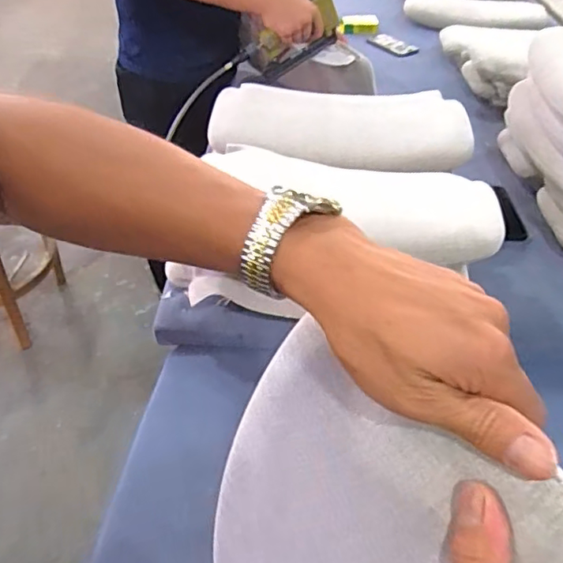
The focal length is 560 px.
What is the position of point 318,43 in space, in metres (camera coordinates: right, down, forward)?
(0.081, -0.526, 1.197)

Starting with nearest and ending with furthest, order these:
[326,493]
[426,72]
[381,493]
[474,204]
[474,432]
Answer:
1. [474,432]
2. [381,493]
3. [326,493]
4. [474,204]
5. [426,72]

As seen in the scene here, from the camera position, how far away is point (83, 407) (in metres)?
1.706

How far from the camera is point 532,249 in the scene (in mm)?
978

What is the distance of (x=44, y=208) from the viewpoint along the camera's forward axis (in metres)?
0.317

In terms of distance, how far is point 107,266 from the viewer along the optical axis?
206.2 centimetres

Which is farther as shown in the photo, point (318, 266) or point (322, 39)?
point (322, 39)

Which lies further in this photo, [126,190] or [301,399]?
[301,399]

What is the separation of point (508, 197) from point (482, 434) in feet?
3.147

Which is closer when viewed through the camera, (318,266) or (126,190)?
(318,266)

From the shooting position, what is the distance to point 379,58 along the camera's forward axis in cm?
167.2

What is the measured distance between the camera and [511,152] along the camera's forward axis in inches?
44.53

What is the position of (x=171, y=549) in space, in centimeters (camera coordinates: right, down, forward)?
(-12.3, 29.6, 66.0)

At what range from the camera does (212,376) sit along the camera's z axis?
32.25 inches

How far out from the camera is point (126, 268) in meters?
2.038

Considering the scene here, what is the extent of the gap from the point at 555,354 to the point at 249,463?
1.954 ft

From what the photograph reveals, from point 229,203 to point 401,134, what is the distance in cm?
70.9

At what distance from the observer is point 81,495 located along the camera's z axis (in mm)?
1465

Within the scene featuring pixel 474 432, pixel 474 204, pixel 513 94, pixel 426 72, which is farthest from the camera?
pixel 426 72

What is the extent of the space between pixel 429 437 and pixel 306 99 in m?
0.850

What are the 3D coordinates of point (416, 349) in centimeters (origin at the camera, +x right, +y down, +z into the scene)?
(5.9, 2.8, 25.1)

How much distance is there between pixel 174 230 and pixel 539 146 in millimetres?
857

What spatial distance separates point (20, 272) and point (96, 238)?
2.056 metres
